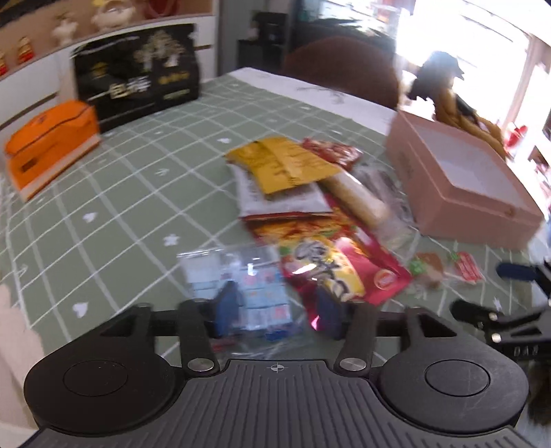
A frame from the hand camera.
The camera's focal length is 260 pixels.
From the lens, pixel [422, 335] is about 6.8 cm away.
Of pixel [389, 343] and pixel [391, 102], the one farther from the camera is pixel [391, 102].
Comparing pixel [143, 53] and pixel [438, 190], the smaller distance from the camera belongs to pixel [438, 190].
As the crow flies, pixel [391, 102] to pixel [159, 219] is 97.8 cm.
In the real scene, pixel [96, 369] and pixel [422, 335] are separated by 9.7 cm, point to point.
